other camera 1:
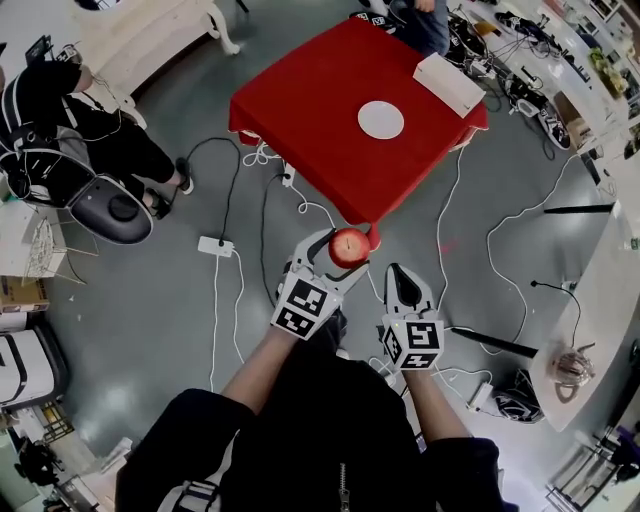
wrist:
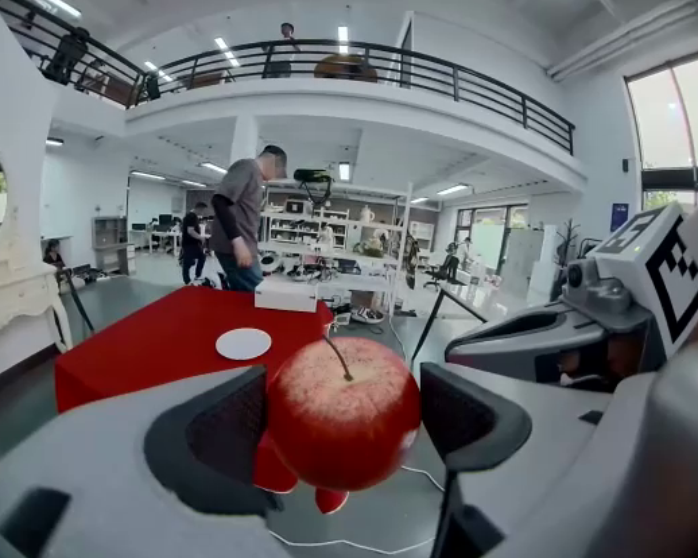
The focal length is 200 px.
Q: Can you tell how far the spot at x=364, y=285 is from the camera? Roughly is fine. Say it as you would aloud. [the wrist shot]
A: nine feet
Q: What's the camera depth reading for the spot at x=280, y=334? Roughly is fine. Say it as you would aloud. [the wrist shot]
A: two feet
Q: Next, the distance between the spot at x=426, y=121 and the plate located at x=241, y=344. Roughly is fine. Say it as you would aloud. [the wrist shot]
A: nine feet
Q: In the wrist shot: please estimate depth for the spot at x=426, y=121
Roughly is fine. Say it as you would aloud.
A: six feet
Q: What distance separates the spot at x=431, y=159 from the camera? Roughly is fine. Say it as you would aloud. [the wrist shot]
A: eleven feet
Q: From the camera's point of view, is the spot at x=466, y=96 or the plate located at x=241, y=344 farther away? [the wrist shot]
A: the spot at x=466, y=96
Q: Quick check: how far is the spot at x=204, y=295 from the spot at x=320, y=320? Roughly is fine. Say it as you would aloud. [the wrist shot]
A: two feet
